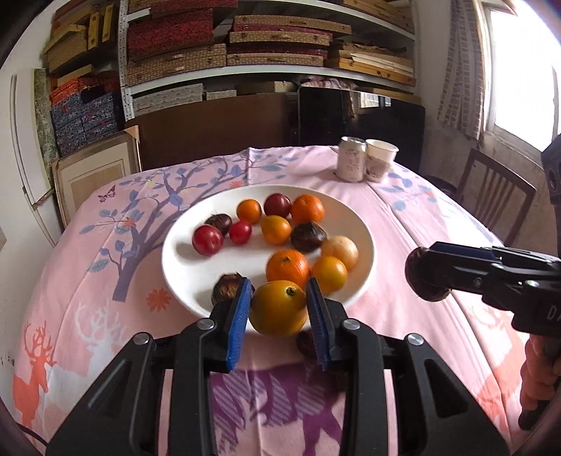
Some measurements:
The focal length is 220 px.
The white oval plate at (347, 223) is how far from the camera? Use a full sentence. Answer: The white oval plate at (347, 223) has a depth from the camera of 0.286m.
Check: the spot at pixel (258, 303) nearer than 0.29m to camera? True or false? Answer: True
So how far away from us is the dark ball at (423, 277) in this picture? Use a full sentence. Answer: The distance between the lens and the dark ball at (423, 277) is 0.104m.
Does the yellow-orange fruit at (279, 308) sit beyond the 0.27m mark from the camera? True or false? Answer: False
